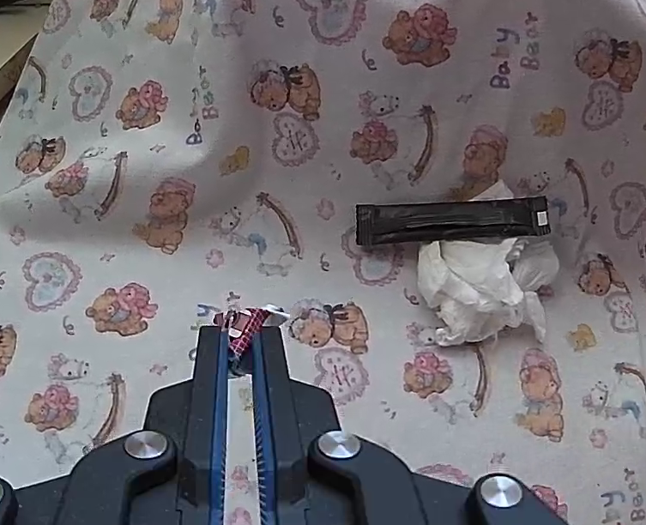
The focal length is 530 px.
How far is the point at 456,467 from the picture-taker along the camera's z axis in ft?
0.684

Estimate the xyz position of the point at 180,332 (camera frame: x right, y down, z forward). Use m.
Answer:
(-0.064, 0.033, 0.233)

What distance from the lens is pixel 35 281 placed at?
237 mm

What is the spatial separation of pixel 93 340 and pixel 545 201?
22.9 centimetres

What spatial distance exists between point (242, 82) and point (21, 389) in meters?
0.178

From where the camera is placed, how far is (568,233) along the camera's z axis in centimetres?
27.3

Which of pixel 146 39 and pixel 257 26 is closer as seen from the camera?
pixel 257 26

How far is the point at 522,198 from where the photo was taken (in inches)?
10.01

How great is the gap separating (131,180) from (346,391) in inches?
5.66

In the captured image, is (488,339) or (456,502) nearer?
(456,502)

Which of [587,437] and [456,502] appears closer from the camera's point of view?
[456,502]

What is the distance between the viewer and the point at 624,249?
0.931ft

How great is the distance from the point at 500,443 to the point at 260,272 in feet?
0.467

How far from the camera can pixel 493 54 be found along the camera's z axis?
223mm

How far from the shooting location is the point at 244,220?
0.890ft

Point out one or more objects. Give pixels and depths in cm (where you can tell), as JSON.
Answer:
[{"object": "small red-patterned scrap", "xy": [246, 322]}, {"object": "crumpled white tissue", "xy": [480, 286], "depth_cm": 24.0}, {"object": "black sachet", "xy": [450, 224], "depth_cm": 25.6}]

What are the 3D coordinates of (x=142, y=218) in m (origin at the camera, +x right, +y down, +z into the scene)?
(-0.092, -0.022, 0.259)

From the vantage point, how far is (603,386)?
235 mm
